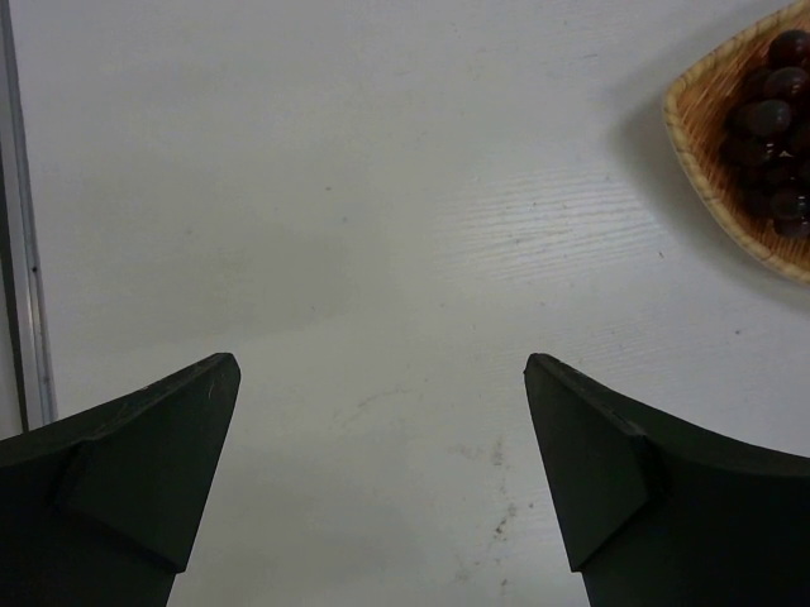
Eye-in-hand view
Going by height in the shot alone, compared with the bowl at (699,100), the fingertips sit lower.
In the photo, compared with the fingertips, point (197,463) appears lower.
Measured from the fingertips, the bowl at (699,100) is 300 mm away.
